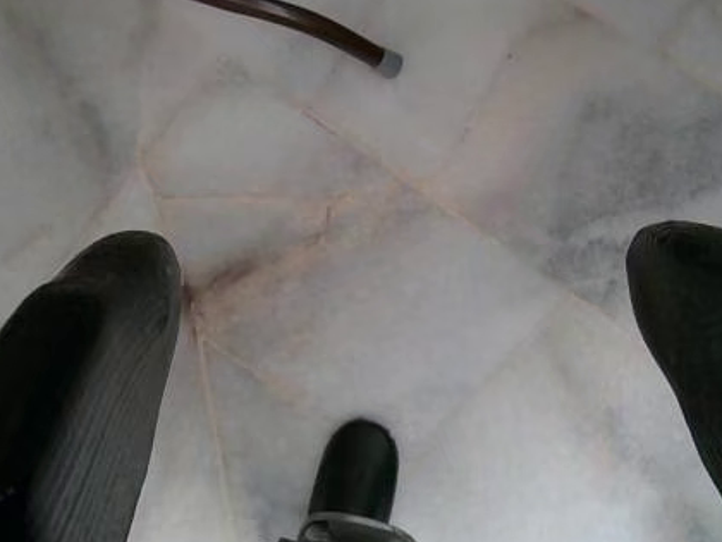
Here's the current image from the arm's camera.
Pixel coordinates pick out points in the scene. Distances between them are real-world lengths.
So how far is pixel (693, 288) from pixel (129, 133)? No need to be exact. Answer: Approx. 69 cm.
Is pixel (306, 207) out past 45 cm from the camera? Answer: Yes.
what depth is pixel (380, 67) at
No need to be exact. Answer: Approx. 69 cm.
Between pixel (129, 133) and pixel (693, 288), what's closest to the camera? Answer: Pixel (693, 288).
